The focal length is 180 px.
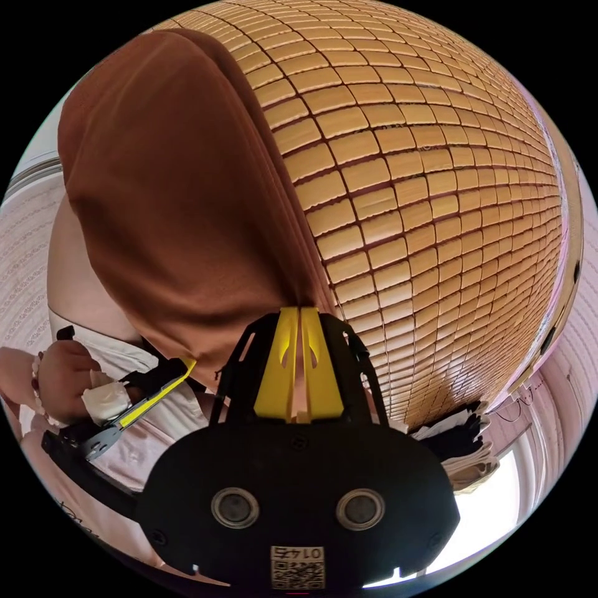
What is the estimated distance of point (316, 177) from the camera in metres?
0.136

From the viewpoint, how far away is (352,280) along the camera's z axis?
0.195m

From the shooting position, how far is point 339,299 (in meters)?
0.209

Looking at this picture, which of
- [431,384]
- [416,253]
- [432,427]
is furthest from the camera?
[432,427]

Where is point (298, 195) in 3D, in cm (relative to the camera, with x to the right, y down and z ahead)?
(0.2, -10.1, 14.5)

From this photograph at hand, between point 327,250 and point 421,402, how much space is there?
475 mm

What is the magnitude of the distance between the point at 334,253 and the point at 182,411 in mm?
521

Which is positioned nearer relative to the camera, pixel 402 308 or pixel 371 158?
pixel 371 158

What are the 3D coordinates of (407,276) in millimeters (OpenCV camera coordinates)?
(136, -33, 188)

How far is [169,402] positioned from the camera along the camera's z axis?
0.341 metres

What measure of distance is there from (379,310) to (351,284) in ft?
0.192

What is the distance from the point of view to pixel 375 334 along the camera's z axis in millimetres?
235

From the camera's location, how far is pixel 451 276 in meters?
0.187

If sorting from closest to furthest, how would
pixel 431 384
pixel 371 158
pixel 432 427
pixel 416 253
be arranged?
pixel 371 158, pixel 416 253, pixel 431 384, pixel 432 427

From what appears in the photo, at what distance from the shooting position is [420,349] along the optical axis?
9.88 inches

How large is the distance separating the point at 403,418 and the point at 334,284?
1.657 ft

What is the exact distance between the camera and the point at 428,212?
0.484ft

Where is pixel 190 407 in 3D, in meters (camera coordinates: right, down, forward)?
(-0.293, 0.284, 0.378)

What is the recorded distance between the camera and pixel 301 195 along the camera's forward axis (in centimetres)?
14.5

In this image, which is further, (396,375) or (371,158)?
(396,375)

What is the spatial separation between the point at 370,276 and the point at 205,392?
56.9 cm

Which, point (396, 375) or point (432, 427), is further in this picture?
point (432, 427)

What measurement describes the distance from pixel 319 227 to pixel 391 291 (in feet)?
0.392
